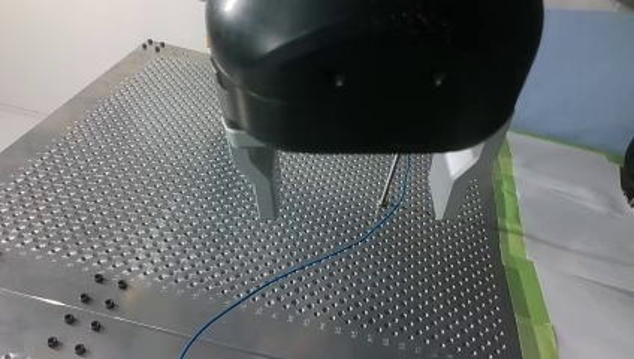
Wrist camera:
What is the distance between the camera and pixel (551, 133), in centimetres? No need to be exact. about 116 centimetres
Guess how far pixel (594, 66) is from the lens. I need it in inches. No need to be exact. about 48 inches
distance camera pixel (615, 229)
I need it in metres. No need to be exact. about 0.84 metres
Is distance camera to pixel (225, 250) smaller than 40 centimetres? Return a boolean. false
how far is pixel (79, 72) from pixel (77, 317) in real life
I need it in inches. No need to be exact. about 57 inches
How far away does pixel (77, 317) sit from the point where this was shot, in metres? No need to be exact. about 0.51 metres
